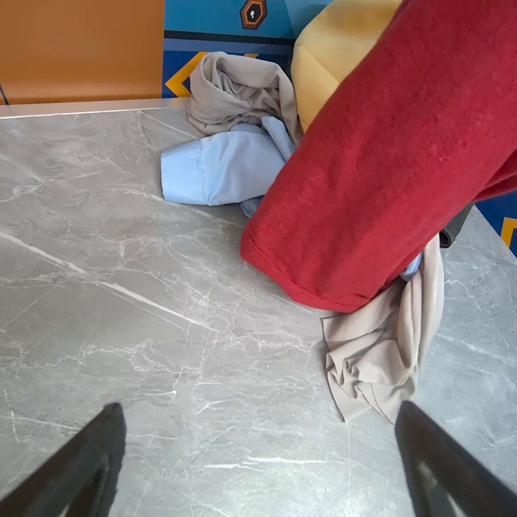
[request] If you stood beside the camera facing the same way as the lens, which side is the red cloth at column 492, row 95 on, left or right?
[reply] right
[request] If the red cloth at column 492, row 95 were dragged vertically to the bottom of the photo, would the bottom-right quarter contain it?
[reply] yes
